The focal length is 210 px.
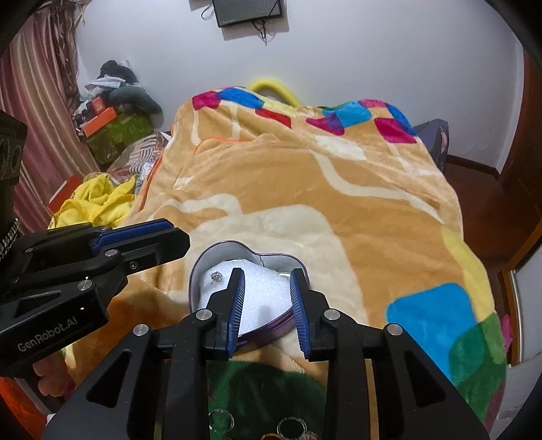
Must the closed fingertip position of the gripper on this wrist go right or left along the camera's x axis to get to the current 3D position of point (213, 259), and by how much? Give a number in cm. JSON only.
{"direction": "left", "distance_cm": 4.8}

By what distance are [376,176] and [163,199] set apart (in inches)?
12.75

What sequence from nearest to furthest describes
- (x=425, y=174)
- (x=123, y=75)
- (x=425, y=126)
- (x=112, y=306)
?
(x=112, y=306)
(x=425, y=174)
(x=425, y=126)
(x=123, y=75)

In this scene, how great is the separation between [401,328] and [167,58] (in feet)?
5.739

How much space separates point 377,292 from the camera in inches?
6.20

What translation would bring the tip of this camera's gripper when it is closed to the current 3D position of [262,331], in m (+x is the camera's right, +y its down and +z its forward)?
(-0.002, 0.037, 0.001)

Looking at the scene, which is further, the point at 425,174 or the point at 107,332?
the point at 425,174

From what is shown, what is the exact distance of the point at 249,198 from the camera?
253 millimetres

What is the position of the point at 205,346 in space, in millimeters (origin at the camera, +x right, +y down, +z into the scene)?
(-21, 43, 63)

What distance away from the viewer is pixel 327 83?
40.84 inches

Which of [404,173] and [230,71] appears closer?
[404,173]

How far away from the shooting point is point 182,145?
50.4cm

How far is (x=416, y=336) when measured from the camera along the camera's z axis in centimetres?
11.9

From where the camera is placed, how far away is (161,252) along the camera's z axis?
10.6cm

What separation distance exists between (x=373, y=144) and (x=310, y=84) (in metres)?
0.901

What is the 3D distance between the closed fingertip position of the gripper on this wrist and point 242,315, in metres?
0.040

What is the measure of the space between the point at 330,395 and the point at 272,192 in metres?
0.225

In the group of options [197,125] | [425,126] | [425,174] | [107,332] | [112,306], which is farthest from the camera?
[425,126]

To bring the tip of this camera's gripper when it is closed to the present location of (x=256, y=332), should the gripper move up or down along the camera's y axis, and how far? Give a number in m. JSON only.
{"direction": "down", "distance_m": 0.037}

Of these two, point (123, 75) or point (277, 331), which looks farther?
point (123, 75)

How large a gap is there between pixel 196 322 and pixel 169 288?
146 millimetres

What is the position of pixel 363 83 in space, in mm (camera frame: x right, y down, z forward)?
(614, -869, 965)

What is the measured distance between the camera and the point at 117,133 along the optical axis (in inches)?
45.14

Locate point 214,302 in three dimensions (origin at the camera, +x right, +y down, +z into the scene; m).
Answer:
(-0.022, 0.035, 0.087)

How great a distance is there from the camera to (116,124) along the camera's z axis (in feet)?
3.678

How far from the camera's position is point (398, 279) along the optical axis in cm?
15.9

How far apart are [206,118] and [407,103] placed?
127.9 cm
